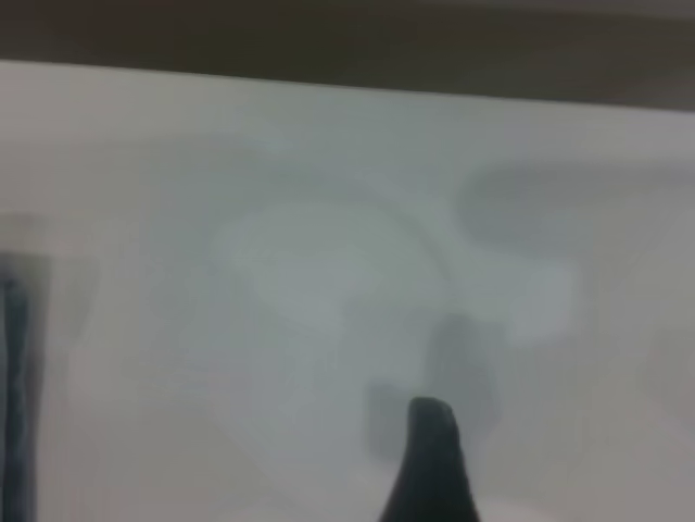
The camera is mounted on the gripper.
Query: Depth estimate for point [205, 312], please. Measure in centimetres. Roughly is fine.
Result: Approximately 25 centimeters.
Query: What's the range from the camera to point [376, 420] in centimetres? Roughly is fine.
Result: About 25 centimeters from the camera.
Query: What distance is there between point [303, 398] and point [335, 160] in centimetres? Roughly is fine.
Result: The distance is about 9 centimeters.
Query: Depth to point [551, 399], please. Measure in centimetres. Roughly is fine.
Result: 24 centimeters from the camera.
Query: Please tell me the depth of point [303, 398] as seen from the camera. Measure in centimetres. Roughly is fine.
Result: Point [303, 398] sits about 25 centimeters away.
